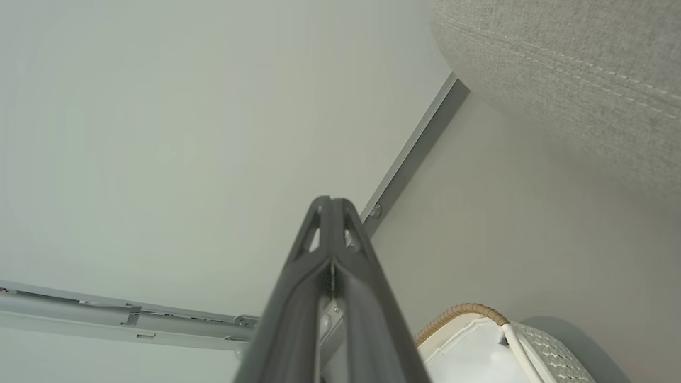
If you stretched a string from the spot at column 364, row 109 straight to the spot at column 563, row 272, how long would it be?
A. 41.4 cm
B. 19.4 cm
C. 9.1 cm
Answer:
A
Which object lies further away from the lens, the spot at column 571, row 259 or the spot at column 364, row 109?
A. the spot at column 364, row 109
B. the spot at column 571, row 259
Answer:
A
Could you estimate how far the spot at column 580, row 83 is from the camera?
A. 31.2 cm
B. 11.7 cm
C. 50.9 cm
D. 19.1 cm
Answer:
D
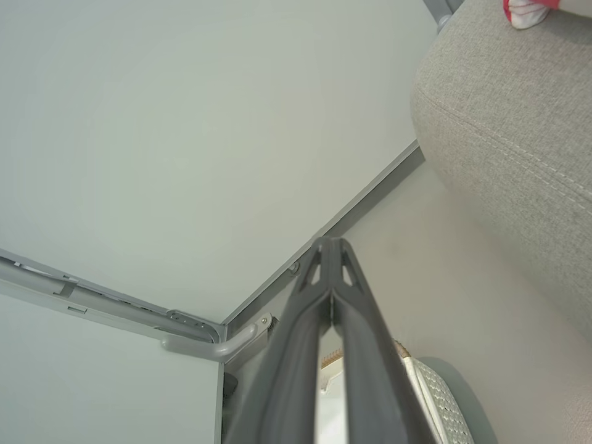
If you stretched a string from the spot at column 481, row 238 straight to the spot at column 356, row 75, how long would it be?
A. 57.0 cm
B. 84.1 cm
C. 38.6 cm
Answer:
C
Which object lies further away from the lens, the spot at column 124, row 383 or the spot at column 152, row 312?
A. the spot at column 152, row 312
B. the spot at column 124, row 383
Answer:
A
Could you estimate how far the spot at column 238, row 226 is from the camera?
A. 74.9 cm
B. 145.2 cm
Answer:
A
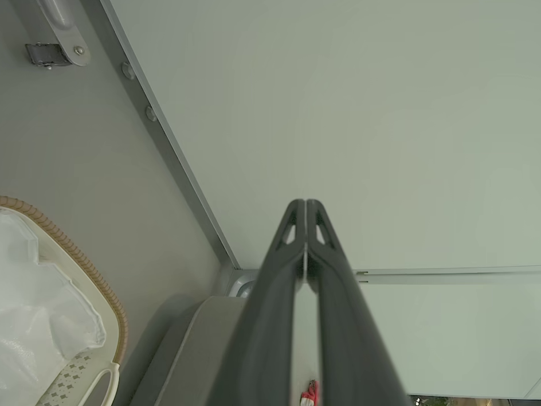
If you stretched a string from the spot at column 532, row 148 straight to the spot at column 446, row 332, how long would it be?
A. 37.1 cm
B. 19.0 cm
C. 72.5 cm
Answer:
C
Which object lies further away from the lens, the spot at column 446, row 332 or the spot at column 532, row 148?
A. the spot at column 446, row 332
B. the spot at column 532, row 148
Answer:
A
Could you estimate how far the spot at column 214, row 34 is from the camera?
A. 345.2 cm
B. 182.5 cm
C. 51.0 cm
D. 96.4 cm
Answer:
C
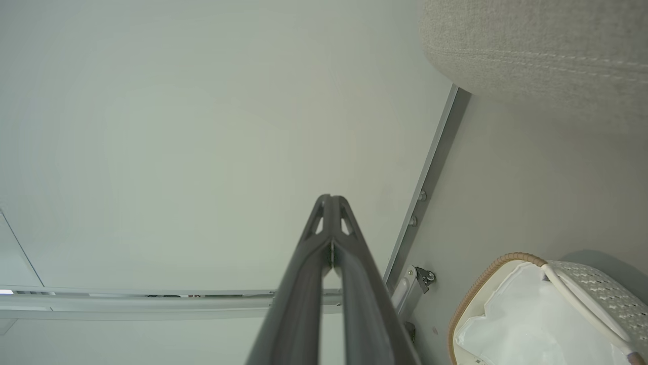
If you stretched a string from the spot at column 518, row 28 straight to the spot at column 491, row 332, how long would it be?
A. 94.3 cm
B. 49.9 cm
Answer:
B
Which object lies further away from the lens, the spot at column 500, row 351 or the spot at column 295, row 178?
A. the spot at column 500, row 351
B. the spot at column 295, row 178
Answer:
B
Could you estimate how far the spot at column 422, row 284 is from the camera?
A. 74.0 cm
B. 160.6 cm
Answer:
A
